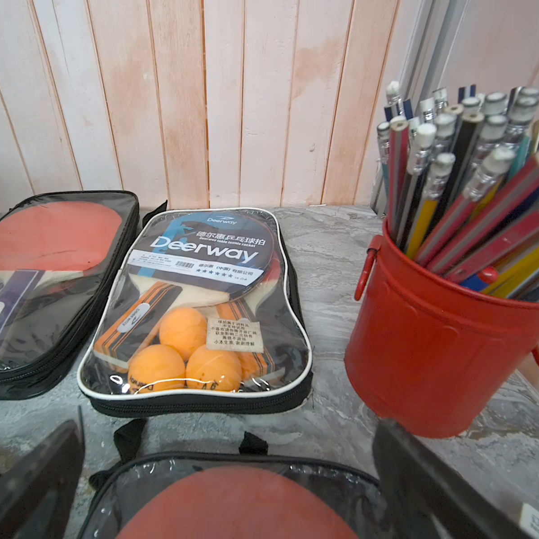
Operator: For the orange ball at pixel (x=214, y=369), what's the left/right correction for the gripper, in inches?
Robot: left 0.6
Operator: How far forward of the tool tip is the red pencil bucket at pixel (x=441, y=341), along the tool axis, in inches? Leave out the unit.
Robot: 2.6
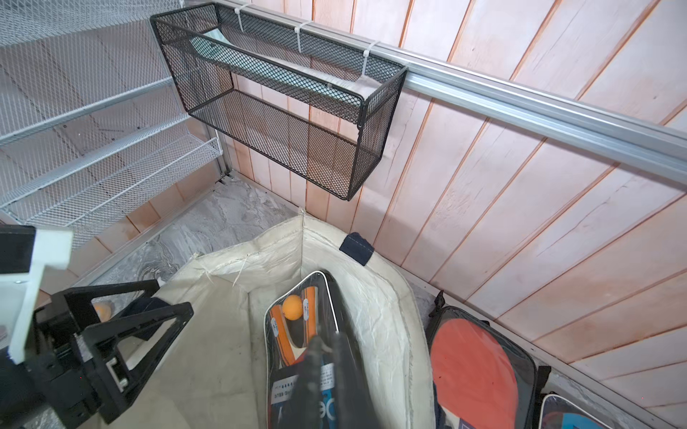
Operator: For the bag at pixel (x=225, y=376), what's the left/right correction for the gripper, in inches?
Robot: left 6.5
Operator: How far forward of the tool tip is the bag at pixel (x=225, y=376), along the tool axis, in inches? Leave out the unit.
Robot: 6.4
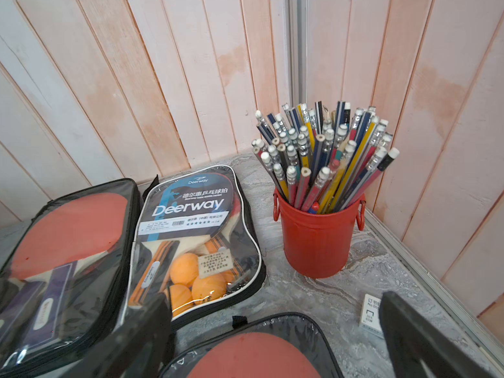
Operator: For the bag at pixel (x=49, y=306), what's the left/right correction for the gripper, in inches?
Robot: left 11.1
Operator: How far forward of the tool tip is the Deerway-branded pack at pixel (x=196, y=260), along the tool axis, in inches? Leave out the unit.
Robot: 6.0
